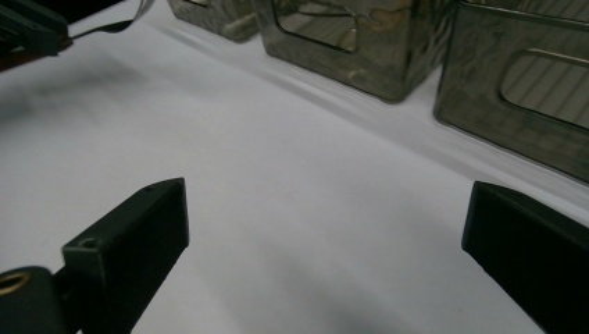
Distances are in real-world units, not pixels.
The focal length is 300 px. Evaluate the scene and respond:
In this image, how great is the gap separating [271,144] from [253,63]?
0.367ft

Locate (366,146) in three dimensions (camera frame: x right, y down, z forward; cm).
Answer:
(4.7, -1.3, 19.8)

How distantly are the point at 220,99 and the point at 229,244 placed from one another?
0.14m

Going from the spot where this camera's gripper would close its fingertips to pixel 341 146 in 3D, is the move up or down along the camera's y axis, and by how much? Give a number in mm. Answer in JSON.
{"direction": "up", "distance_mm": 20}

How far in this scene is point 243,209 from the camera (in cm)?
18.5

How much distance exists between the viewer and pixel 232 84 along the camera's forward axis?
0.894 ft

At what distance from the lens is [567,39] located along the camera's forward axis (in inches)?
4.89

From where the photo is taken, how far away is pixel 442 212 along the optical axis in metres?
0.16

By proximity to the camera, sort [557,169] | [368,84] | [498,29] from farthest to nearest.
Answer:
[368,84], [557,169], [498,29]

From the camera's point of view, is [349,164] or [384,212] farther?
[349,164]

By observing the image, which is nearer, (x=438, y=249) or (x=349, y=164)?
(x=438, y=249)

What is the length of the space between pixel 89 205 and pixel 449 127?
252 mm

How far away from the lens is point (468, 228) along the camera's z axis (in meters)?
0.09

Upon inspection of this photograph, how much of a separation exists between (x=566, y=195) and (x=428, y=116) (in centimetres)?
8.5

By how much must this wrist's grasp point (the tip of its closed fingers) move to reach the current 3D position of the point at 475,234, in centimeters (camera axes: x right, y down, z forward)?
(4.4, 1.3, -2.5)

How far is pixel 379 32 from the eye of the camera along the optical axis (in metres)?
0.18

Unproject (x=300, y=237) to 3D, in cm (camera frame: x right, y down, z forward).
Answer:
(0.4, 3.9, 16.7)

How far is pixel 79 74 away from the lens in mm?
343

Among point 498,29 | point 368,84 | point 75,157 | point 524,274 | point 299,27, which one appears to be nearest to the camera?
point 524,274

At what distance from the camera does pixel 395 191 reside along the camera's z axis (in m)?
0.17

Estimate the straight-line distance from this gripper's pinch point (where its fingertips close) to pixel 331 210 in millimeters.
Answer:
65

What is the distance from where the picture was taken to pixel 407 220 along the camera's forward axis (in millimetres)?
161

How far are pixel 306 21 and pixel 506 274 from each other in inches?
11.71

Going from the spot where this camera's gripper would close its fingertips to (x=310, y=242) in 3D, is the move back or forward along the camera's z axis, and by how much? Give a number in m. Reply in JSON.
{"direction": "forward", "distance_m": 0.051}

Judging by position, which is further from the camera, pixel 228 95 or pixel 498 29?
pixel 228 95

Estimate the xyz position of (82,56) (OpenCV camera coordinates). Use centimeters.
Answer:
(-26.2, -13.7, 37.1)
